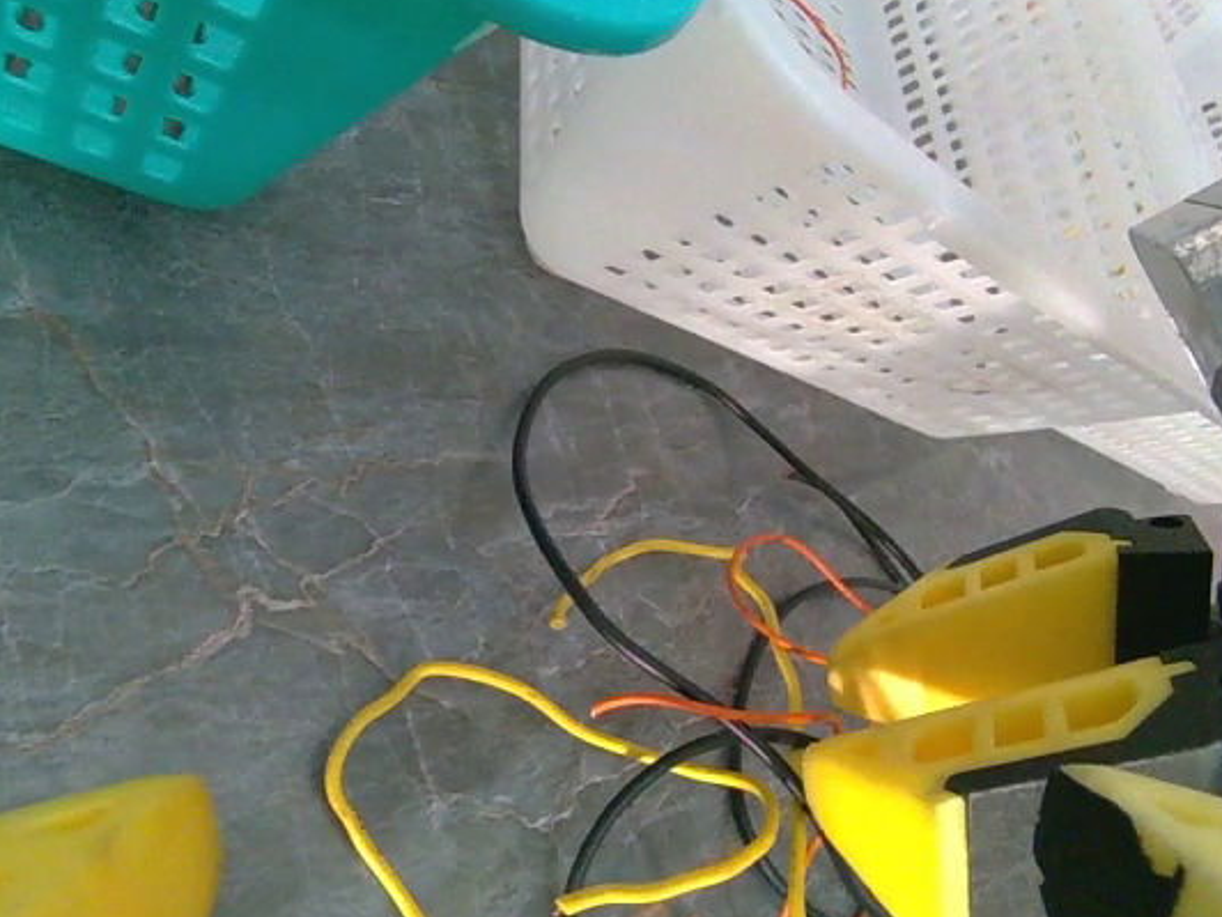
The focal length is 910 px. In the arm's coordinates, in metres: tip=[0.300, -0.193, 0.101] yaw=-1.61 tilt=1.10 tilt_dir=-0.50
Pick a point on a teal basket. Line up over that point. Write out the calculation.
Teal basket: at (175, 65)
Where the gripper would land: (287, 866)
Error right in the image ≈ -0.057 m
Error up in the image ≈ 0.099 m
Image right, in the arm's axes = (cos(yaw), sin(yaw)) = (cos(-1.61), sin(-1.61)) = (-0.039, -0.999)
Image up, in the arm's axes = (-sin(yaw), cos(yaw)) = (0.999, -0.039)
Move = error right × image right + error up × image up = -0.057 × (-0.039, -0.999) + 0.099 × (0.999, -0.039) = (0.101, 0.053) m
Goal = tip + move = (0.300, -0.193) + (0.101, 0.053) = (0.401, -0.140) m
Distance to move = √(0.101² + 0.053²) = 0.114 m
Lined up to begin with (within 0.02 m)? 0.114 ≥ 0.02, so no
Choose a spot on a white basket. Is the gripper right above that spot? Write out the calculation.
White basket: at (906, 237)
Where the gripper would land: (287, 866)
Error right in the image ≈ 0.067 m
Error up in the image ≈ 0.112 m
Image right, in the arm's axes = (cos(yaw), sin(yaw)) = (cos(-1.61), sin(-1.61)) = (-0.039, -0.999)
Image up, in the arm's axes = (-sin(yaw), cos(yaw)) = (0.999, -0.039)
Move = error right × image right + error up × image up = 0.067 × (-0.039, -0.999) + 0.112 × (0.999, -0.039) = (0.109, -0.071) m
Goal = tip + move = (0.300, -0.193) + (0.109, -0.071) = (0.409, -0.264) m
Distance to move = √(0.109² + (-0.071)²) = 0.130 m
Lined up (within 0.02 m)? 0.130 ≥ 0.02, so no
